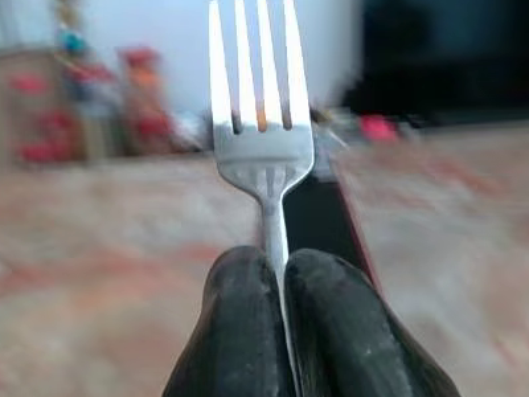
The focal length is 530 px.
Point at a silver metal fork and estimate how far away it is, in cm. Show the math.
Pixel: (266, 163)
Endpoints: (214, 148), (311, 138)
Size in pixels = √((311 - 214)² + (148 - 138)²) = 98 px
Actual size ≈ 2.3 cm
Distance from the camera = focal length × actual size / size in pixels = 530 × 2.3 / 98 = 12.4 cm
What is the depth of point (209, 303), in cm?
7.9
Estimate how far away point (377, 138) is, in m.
0.788
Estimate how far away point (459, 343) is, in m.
0.302
